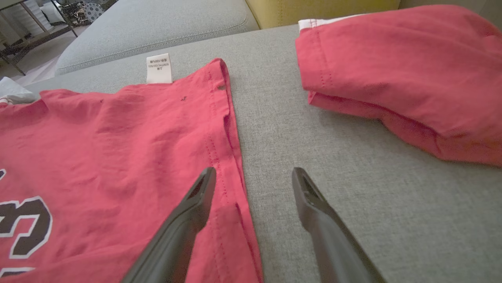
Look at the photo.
- camera-to-white care label distance (cm): 20.3
- the jersey depth (from camera) (cm): 14.9
- the white care label est. width (cm): 2.6
